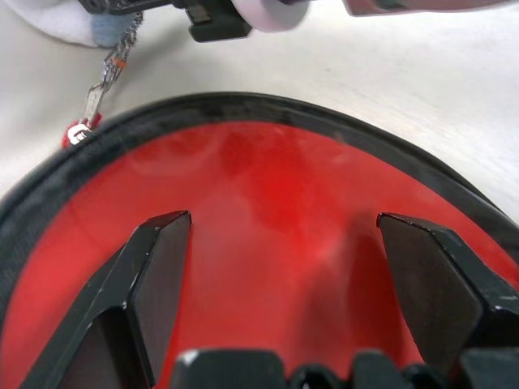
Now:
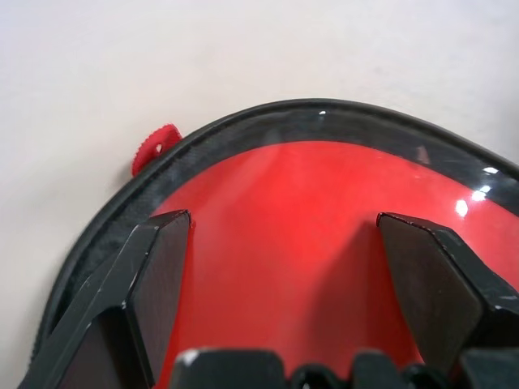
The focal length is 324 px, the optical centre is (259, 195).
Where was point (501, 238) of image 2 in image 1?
hidden
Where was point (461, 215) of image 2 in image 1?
hidden
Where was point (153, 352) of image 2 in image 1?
on the gripper
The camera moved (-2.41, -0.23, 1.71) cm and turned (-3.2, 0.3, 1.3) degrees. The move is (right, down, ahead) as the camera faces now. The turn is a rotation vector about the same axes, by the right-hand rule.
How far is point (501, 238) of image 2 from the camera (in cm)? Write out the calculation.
Same point in image 1: hidden, so can't triangulate
Depth ≈ 11.6 cm
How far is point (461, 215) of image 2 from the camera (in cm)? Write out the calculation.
Same point in image 1: hidden, so can't triangulate
Depth ≈ 11.8 cm
